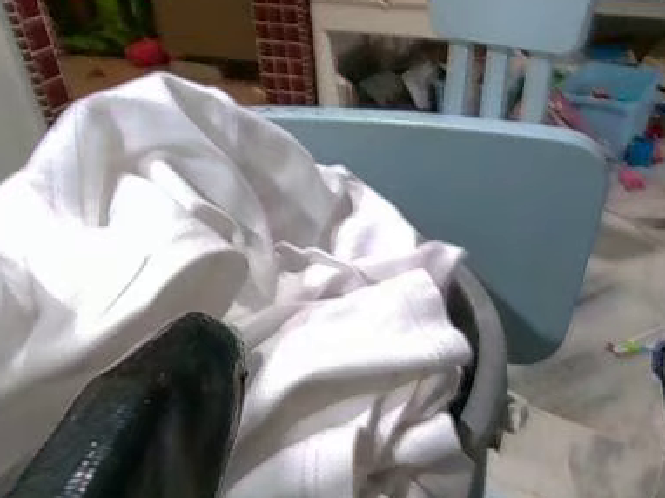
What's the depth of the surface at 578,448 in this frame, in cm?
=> The camera is 105.3 cm from the surface at 578,448.
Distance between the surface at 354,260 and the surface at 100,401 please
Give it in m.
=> I get 0.304 m.
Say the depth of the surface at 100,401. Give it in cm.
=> Its depth is about 7.3 cm.
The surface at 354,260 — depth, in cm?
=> The camera is 37.4 cm from the surface at 354,260.
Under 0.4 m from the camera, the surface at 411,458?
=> yes
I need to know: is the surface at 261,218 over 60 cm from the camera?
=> no
